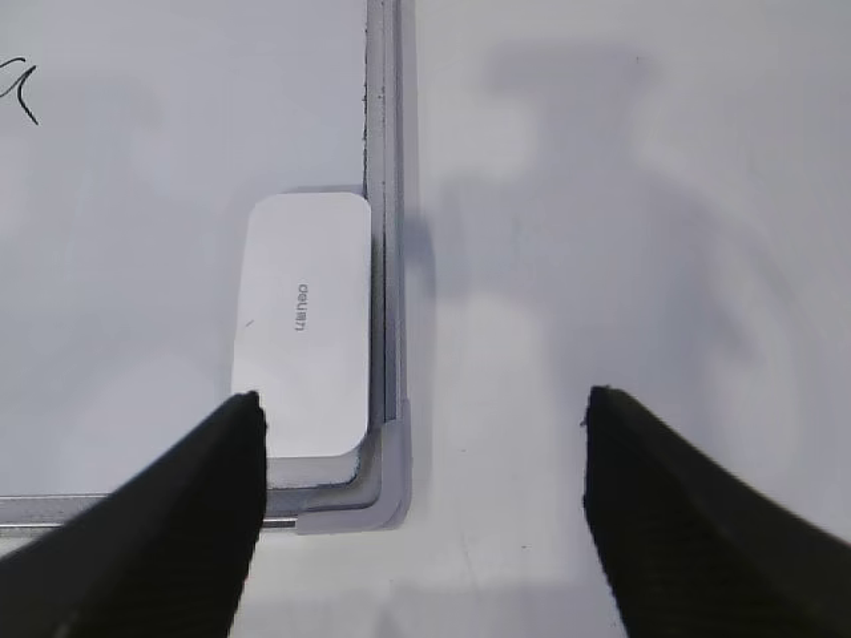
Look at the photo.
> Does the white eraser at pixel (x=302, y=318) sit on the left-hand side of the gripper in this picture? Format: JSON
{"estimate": true}
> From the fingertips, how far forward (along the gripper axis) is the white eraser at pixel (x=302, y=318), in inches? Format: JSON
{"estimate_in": 7}
